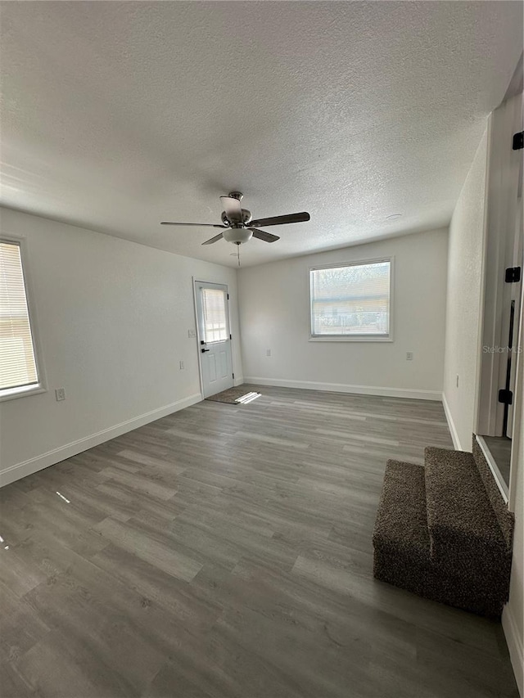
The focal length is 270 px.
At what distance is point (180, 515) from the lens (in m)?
2.05

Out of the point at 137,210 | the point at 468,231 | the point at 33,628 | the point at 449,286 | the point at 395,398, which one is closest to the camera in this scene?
the point at 33,628

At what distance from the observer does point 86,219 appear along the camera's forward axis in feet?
9.57

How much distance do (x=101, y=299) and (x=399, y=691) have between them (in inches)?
155

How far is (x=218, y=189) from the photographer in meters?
2.36

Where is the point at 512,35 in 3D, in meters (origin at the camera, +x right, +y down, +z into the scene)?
(1.04, -1.30, 1.14)

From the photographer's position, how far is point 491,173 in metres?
1.65

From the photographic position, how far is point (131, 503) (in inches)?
87.4

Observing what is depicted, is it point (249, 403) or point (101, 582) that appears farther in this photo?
point (249, 403)

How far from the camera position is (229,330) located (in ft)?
18.7

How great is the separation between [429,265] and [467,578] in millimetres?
3943

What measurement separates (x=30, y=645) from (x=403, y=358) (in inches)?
188

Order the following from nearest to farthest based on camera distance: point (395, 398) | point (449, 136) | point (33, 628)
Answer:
point (33, 628) < point (449, 136) < point (395, 398)

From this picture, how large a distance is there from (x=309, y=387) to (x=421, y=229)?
315 cm

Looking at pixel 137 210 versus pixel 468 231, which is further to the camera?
pixel 137 210

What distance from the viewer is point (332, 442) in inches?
120

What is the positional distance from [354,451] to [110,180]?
3.26 meters

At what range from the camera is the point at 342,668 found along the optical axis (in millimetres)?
1112

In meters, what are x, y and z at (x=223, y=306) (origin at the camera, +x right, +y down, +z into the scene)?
(-0.77, -0.87, 5.58)

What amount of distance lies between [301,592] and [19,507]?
2.34m

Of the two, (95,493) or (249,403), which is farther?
(249,403)

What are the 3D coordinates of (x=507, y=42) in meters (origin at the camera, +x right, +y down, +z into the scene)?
(1.04, -1.30, 1.17)

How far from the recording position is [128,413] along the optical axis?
374 cm
